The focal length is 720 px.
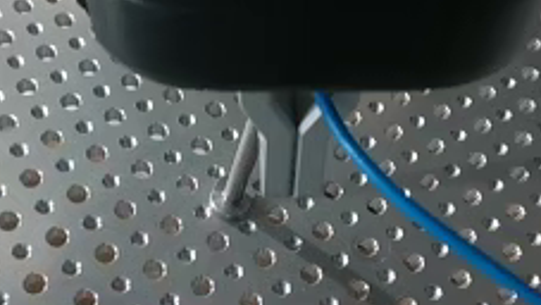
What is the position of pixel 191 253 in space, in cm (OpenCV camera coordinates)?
(-3.2, 4.1, 29.0)

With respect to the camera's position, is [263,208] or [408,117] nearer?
[263,208]

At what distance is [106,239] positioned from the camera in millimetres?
285

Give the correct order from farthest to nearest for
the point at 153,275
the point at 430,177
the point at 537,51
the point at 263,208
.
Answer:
1. the point at 537,51
2. the point at 430,177
3. the point at 263,208
4. the point at 153,275

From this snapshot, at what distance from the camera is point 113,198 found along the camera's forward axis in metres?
0.294

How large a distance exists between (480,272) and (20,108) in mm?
207

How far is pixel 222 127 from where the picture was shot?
1.050 feet

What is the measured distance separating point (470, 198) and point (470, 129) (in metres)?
0.034

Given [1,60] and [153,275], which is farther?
[1,60]

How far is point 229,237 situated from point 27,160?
0.089 meters

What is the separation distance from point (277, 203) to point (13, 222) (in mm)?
108

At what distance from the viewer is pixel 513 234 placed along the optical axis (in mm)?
322

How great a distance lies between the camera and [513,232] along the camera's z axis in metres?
0.322

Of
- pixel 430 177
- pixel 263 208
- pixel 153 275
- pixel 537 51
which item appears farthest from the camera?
pixel 537 51

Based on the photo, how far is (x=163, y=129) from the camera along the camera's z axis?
1.037 ft

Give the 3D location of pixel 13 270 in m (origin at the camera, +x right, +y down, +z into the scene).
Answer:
(-0.098, 0.045, 0.272)

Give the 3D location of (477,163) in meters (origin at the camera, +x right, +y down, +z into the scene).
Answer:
(0.096, 0.005, 0.340)

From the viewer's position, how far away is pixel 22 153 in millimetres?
298

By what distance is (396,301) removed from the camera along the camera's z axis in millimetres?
297

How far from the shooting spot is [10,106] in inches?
11.99

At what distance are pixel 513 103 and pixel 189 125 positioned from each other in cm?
15.8

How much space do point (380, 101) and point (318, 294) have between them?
0.101 metres
